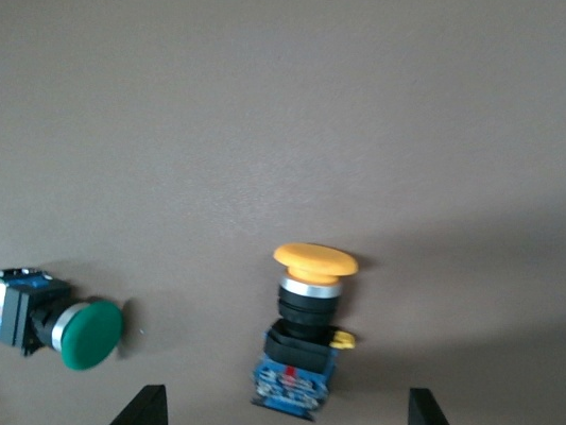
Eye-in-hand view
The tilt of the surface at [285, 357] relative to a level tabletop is 7°.
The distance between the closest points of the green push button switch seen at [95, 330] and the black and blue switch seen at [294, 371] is 9.1 cm.
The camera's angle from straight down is 17°.
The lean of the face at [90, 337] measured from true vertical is 10°.
